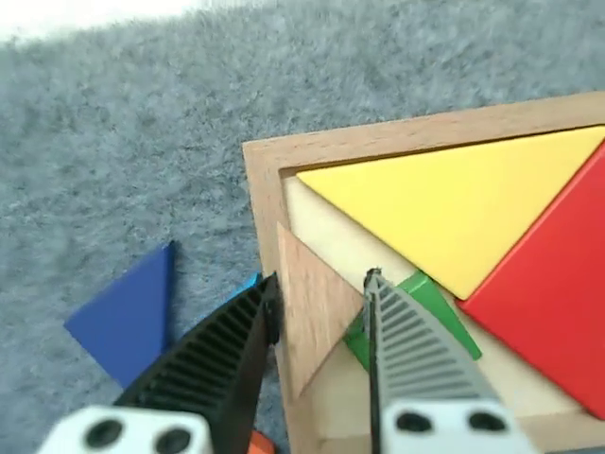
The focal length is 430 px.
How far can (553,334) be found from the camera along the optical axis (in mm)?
142

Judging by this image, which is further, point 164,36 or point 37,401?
point 37,401

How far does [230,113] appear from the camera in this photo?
5.52 inches

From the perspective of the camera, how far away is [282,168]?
0.135 m

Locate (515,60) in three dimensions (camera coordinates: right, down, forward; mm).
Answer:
(67, -53, 135)

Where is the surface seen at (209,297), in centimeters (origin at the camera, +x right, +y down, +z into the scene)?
(-3.3, 2.5, 15.3)

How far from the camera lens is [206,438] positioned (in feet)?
0.233

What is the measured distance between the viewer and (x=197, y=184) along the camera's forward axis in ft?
0.475

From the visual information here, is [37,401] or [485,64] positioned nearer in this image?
[485,64]

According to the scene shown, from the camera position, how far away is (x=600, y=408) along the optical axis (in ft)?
0.486

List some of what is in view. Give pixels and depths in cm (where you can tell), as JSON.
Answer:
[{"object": "wooden tray", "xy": [264, 189], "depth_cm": 13.6}, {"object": "green square", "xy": [439, 312]}, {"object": "red triangle", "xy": [549, 284], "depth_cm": 13.9}, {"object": "pale wooden triangle", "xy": [312, 332], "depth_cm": 12.4}, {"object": "yellow triangle", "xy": [453, 203], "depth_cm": 13.4}]

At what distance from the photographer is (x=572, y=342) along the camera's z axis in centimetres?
14.3

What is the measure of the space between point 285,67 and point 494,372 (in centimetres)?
12.8

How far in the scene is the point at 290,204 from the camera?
142 mm

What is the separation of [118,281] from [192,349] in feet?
0.195

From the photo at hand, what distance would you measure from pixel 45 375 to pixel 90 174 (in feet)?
0.255

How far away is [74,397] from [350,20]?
0.541 feet
